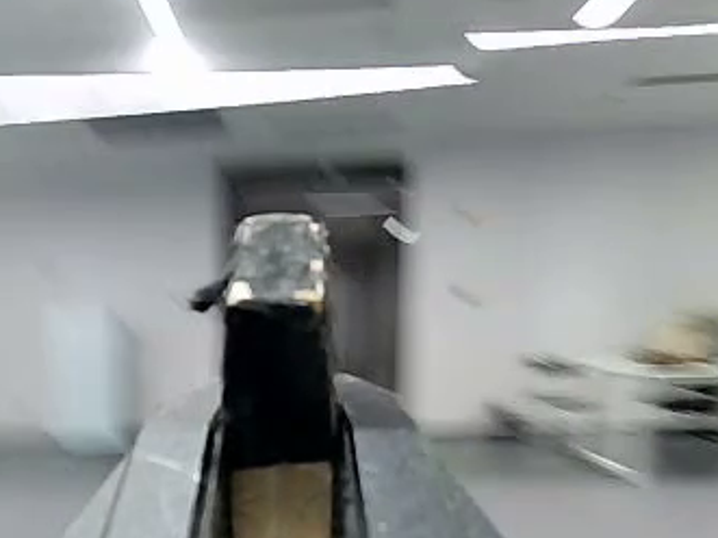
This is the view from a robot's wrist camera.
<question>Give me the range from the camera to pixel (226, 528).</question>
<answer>The camera is 8.2 centimetres from pixel (226, 528).</answer>
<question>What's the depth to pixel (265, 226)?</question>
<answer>Maybe 9.1 centimetres.</answer>
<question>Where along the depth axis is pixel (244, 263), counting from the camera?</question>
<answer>It's about 8.7 centimetres away.</answer>
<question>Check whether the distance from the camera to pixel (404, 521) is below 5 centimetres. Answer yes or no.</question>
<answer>No.</answer>
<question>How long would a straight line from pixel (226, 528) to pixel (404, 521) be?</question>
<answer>~2.7 centimetres</answer>
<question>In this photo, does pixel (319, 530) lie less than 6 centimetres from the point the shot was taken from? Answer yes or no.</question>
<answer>No.</answer>
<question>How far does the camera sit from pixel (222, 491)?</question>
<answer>About 8.0 centimetres from the camera.</answer>
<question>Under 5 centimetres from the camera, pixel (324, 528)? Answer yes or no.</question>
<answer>No.</answer>
